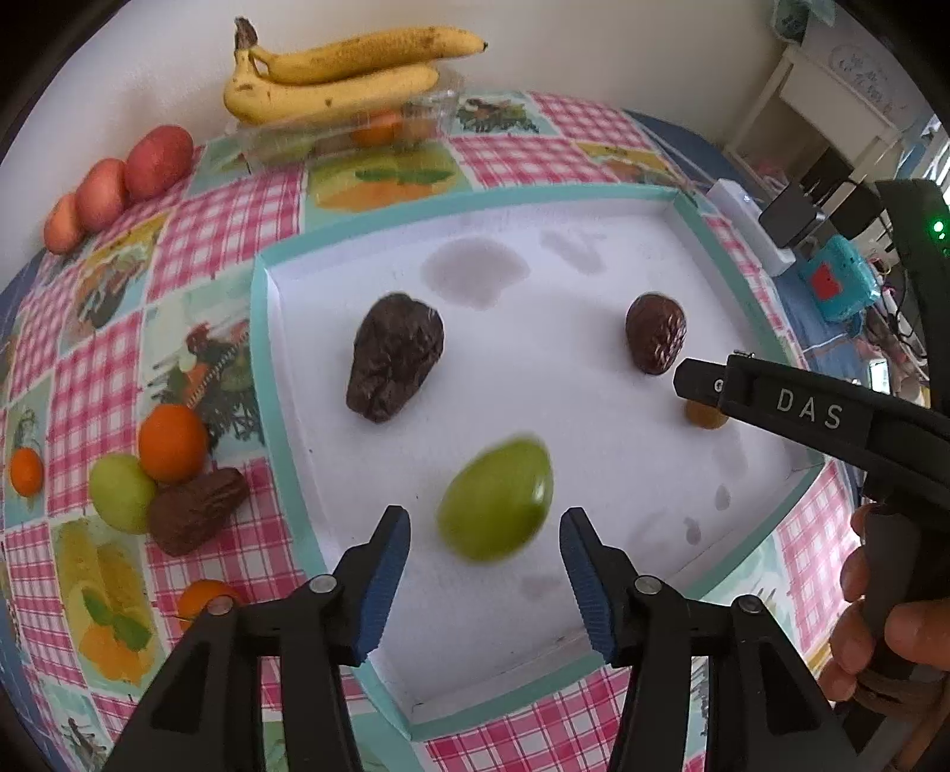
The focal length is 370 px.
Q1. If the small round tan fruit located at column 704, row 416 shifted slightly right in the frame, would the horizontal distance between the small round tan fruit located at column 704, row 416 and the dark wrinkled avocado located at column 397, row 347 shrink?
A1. no

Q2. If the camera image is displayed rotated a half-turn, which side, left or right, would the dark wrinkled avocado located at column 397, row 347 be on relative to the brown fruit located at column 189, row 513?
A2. left

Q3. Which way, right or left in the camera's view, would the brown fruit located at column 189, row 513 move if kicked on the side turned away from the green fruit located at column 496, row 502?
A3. right

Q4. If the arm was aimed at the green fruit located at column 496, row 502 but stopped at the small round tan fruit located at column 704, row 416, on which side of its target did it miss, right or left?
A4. right

